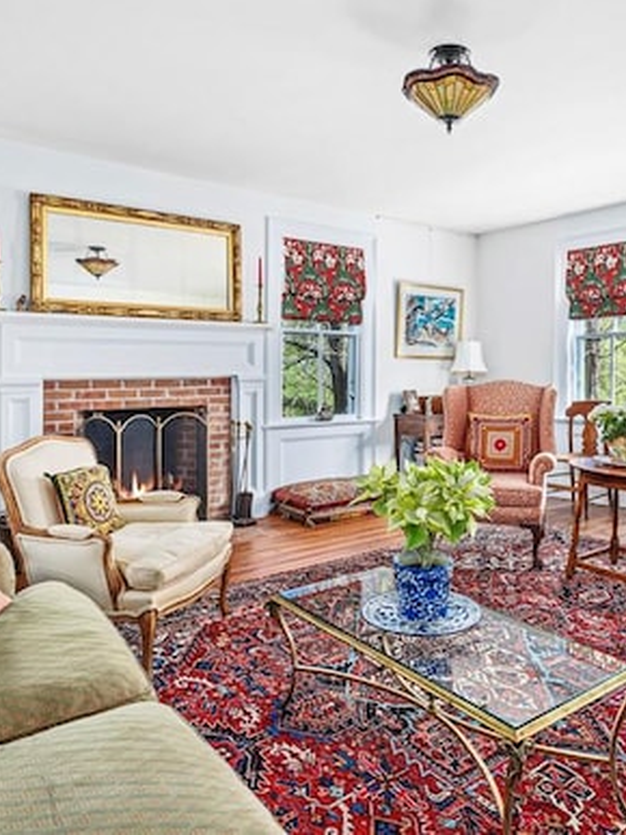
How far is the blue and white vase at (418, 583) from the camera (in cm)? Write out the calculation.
Edge pixels: (422, 555), (422, 622)
True size ≈ 21.2 cm
Size in the image = 622 − 555 = 67 px
Focal length ≈ 660 px
Distance = focal length × true size ÷ size in the image = 660 × 21.2 ÷ 67 = 208.8 cm
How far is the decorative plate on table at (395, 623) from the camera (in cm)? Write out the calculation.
Edge pixels: (361, 615), (482, 614)
True size ≈ 37.9 cm
Size in the image = √((482 − 361)² + (615 − 614)²) = 121 px
Distance = focal length × true size ÷ size in the image = 660 × 37.9 ÷ 121 = 206.7 cm
